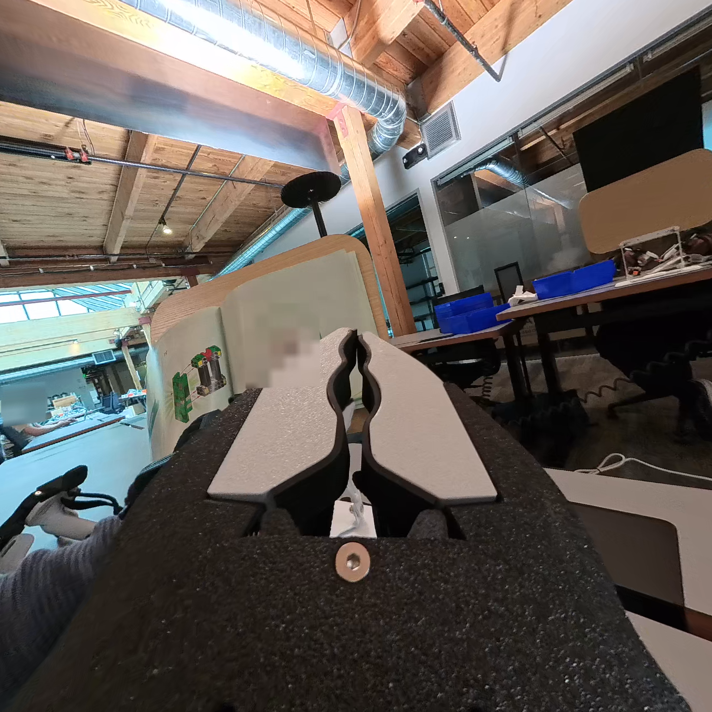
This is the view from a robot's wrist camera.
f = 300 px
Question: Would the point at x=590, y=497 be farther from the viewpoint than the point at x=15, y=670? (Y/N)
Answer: Y

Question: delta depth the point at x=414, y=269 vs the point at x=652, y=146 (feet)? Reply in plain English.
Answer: Depth-wise, the point at x=414, y=269 exceeds the point at x=652, y=146 by 11.7 feet.

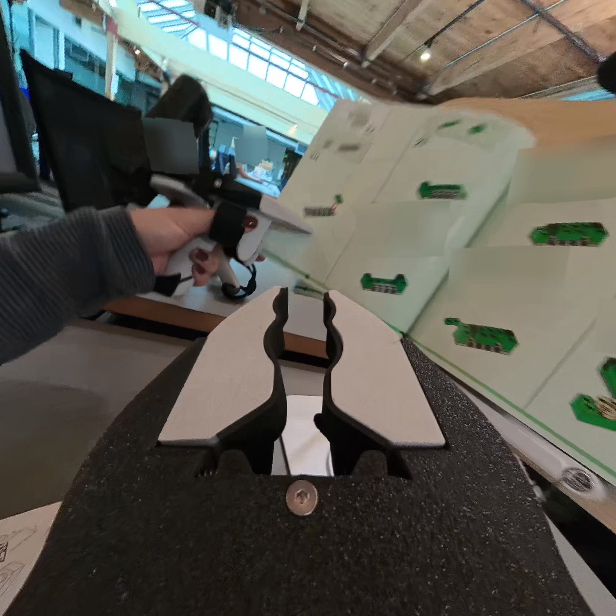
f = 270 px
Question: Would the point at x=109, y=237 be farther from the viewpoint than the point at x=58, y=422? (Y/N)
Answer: N

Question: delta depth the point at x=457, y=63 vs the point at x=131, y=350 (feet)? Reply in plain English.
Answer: Depth-wise, the point at x=457, y=63 exceeds the point at x=131, y=350 by 12.9 feet.

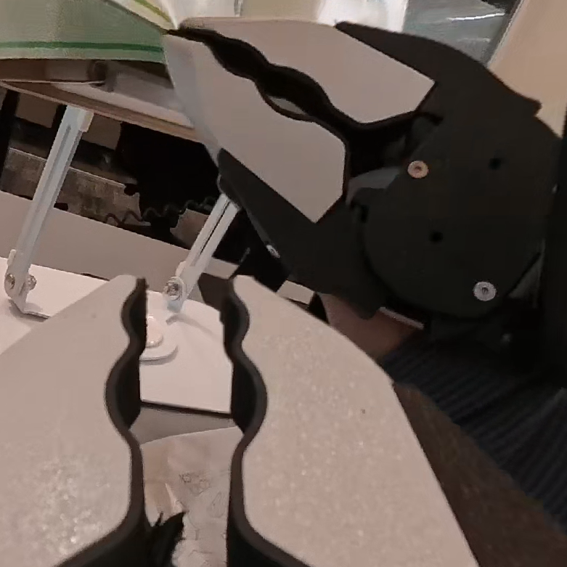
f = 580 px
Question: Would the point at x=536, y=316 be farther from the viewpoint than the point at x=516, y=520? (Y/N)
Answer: Y

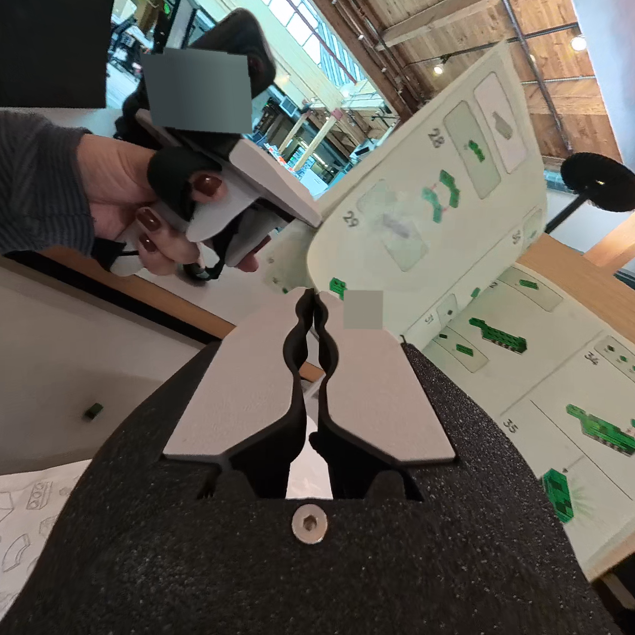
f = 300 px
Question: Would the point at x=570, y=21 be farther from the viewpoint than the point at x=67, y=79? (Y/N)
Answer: Y

